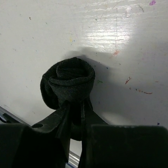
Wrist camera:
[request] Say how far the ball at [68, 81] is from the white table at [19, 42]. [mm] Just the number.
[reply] 114
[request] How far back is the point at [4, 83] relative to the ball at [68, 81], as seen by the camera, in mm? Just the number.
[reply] 207
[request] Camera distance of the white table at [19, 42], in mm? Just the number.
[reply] 185
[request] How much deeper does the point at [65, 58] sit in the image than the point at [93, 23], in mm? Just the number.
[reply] 43
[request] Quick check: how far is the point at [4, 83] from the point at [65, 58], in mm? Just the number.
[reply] 247
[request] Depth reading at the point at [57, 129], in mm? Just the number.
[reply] 79
